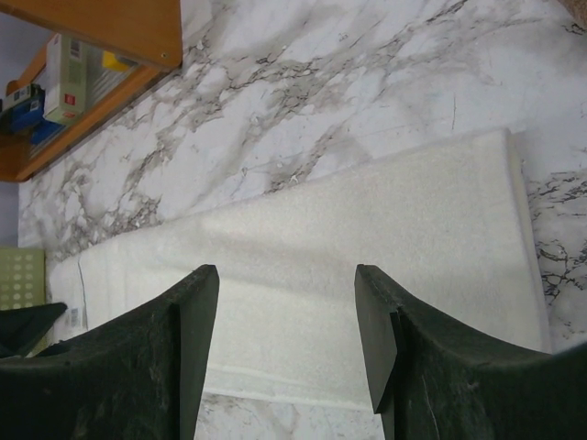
Estimate depth: the surface at (334, 173). A rough figure will do.
27 cm.
Which one is deeper in the image, the surface at (147, 373) or the surface at (304, 110)?
The surface at (304, 110).
Out of the surface at (367, 158) and the surface at (216, 171), which is closer in?
The surface at (367, 158).
